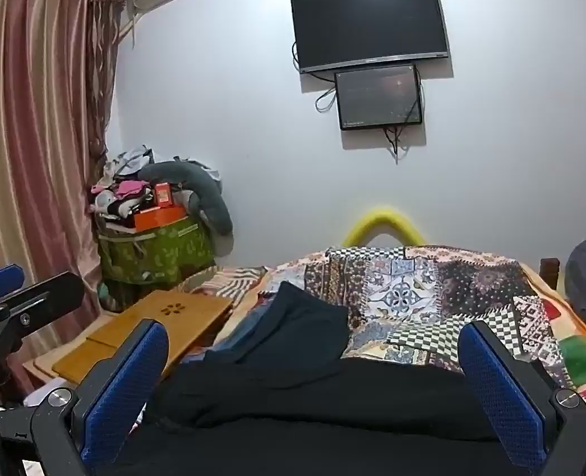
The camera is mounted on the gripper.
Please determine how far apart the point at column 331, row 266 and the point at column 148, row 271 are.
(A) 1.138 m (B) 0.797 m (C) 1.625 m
(A)
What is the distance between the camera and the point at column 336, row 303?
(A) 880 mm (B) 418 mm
(A)
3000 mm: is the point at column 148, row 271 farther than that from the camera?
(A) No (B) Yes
(A)
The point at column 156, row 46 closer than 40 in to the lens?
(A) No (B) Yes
(A)
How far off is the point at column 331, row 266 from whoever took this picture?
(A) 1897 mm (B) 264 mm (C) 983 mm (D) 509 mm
(C)
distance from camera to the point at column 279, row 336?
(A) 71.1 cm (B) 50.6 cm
(A)
